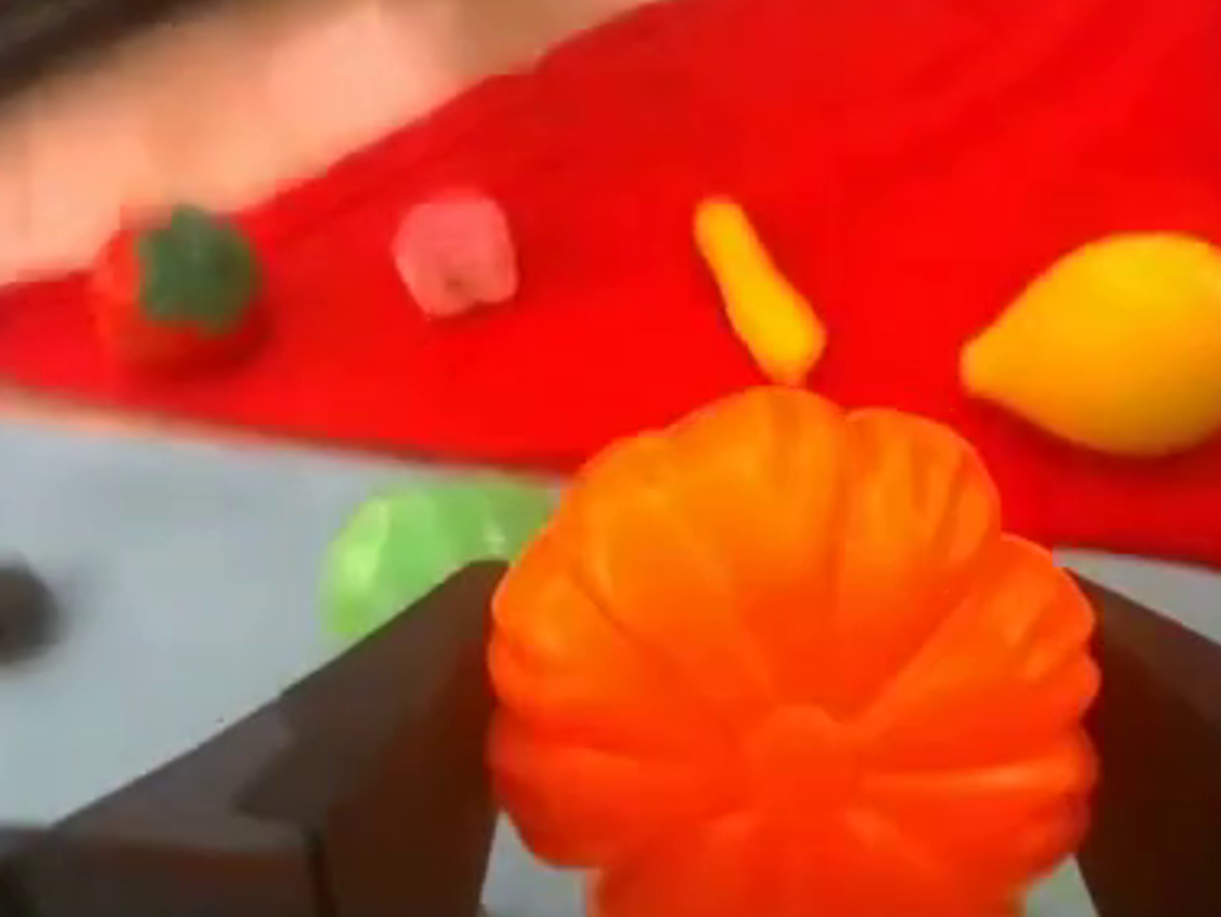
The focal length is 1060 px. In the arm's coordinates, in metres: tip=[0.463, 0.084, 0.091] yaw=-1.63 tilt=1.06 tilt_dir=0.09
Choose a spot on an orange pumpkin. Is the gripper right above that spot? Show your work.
Orange pumpkin: pixel (785, 691)
Where the gripper would land: (794, 629)
Gap right in the image ≈ 0.002 m
Gap up in the image ≈ -0.018 m
Image right, in the arm's axes = (cos(yaw), sin(yaw)) = (cos(-1.63), sin(-1.63)) = (-0.059, -0.998)
Image up, in the arm's axes = (-sin(yaw), cos(yaw)) = (0.998, -0.059)
Move = gap right × image right + gap up × image up = 0.002 × (-0.059, -0.998) + (-0.018) × (0.998, -0.059) = (-0.018, -0.001) m
Target = tip + move = (0.463, 0.084) + (-0.018, -0.001) = (0.445, 0.083) m
Distance to move = √((-0.018)² + (-0.001)²) = 0.018 m
Lined up (within 0.02 m)? 0.018 < 0.02, so yes
